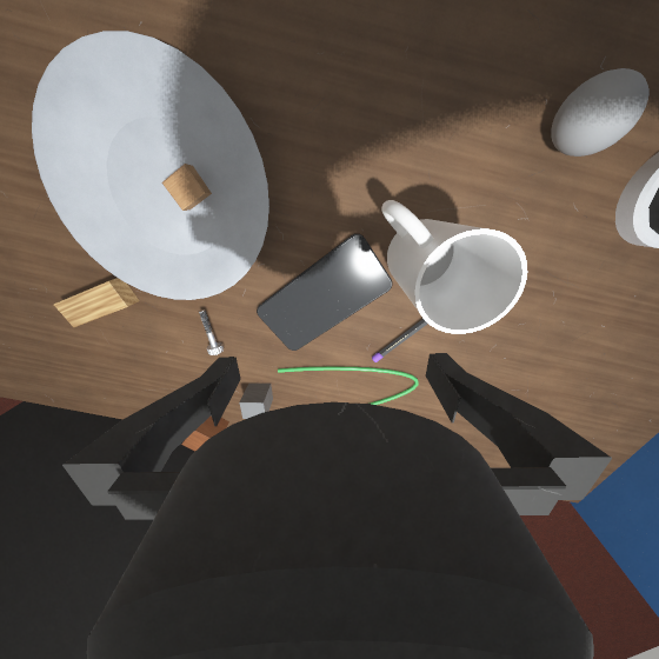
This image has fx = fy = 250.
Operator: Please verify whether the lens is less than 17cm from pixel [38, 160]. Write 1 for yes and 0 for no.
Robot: 0
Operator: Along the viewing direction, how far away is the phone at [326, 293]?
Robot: ~28.4cm.
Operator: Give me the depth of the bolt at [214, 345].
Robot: ~31.5cm.
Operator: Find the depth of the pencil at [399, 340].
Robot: ~30.6cm.
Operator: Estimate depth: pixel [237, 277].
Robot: ~26.3cm.
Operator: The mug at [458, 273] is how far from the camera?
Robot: ~24.7cm.
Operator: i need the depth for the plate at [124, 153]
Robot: ~23.6cm.
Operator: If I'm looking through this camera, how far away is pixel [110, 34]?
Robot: ~18.5cm.
